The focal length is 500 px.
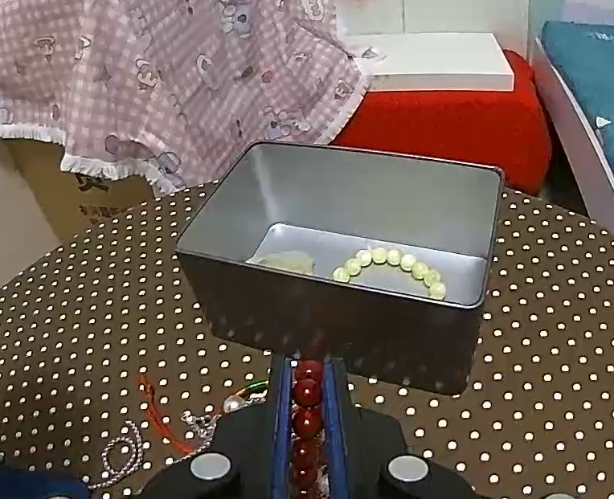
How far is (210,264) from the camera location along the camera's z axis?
223mm

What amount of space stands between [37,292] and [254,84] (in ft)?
2.92

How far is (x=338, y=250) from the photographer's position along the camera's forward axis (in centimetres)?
30.3

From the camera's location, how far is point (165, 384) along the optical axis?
0.25 meters

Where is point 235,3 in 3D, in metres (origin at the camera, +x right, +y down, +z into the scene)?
(-0.155, -0.533, 0.977)

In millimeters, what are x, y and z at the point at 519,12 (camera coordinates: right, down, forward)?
(622, -691, 1238)

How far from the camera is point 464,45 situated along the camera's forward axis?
1.25 m

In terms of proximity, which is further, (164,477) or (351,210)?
(351,210)

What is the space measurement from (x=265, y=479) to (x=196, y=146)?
900 mm

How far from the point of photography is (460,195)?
25.5 centimetres

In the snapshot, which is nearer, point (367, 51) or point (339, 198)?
point (339, 198)

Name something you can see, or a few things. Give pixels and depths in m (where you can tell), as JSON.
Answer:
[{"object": "pink checked cloth", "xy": [137, 46], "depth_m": 0.704}, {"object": "red stool", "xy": [448, 120], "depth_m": 1.162}, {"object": "grey metal tin", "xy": [452, 206], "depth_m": 0.262}, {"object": "pale green bead bracelet", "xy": [390, 258]}, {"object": "dark red bead bracelet", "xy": [304, 433]}]

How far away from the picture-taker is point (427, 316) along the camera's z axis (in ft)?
0.62

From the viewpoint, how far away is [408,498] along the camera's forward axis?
0.240 feet

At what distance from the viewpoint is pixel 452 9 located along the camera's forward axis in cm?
127.9

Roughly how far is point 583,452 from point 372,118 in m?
1.08

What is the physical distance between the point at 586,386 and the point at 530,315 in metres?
0.05

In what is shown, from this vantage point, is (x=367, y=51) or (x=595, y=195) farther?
(x=367, y=51)
